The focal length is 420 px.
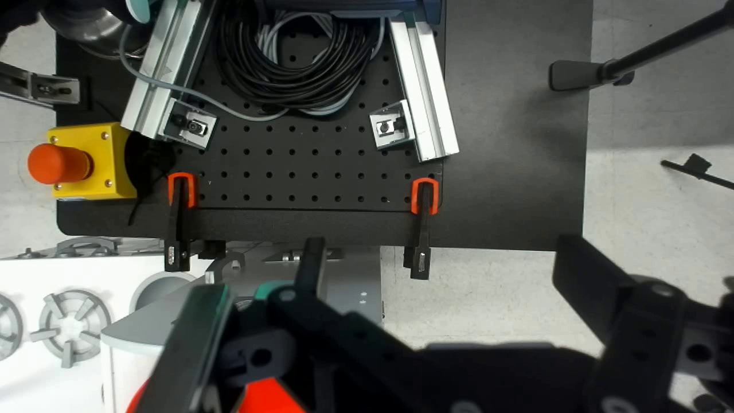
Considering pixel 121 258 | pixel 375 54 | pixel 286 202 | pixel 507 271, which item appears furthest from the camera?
pixel 507 271

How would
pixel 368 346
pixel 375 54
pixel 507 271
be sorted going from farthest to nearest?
pixel 507 271
pixel 375 54
pixel 368 346

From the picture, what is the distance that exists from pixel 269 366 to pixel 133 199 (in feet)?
1.46

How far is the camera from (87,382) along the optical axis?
77.7cm

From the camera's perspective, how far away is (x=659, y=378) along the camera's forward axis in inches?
3.03

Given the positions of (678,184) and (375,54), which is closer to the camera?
(375,54)

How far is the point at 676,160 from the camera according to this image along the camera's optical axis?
120.6 cm

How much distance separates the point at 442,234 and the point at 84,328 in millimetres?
691

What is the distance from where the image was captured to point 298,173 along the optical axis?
463mm

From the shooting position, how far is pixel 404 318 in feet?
3.95

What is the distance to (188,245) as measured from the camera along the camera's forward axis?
0.46 metres

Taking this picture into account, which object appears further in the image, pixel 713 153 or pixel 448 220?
pixel 713 153

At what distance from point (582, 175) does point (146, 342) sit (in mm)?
463

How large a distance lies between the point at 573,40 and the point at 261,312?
47.1cm

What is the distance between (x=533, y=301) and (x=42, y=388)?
1140 mm

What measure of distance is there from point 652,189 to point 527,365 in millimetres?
1371

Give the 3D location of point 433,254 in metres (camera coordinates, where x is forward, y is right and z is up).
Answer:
(1.199, 0.192, -0.139)

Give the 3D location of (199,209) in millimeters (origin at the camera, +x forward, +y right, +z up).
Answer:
(476, -188, -4)

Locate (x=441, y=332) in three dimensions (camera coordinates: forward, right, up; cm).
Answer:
(119.5, 21.5, -36.0)

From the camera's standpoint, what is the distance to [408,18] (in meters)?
0.42

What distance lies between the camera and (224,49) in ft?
1.42

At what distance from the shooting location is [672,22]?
116.1 centimetres
